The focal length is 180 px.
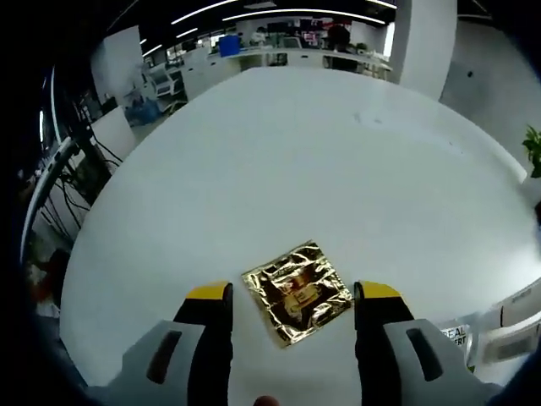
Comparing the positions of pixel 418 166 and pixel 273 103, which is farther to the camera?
pixel 273 103

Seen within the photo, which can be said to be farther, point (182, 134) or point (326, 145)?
point (182, 134)

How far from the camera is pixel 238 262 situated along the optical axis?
0.447 feet

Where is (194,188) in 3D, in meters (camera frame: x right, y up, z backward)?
(-0.108, 0.023, -0.186)

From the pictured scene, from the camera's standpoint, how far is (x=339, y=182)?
187mm

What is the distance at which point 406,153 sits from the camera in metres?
0.226

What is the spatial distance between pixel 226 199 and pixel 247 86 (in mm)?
432

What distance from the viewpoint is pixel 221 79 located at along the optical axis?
1800 millimetres

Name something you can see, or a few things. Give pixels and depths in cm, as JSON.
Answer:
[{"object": "gold foil sachet", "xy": [297, 292], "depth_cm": 12.2}, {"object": "white table", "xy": [321, 161], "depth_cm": 20.8}]

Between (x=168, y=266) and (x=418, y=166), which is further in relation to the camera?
(x=418, y=166)

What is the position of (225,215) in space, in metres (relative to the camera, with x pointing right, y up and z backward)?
(-0.060, -0.007, -0.164)

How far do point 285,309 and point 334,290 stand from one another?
0.128ft

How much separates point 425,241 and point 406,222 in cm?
3.0

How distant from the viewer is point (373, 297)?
8.1 cm

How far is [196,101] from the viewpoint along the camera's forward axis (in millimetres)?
389

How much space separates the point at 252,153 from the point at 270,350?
8.36 inches

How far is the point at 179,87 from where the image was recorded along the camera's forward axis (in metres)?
2.004

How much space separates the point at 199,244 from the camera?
0.145 meters
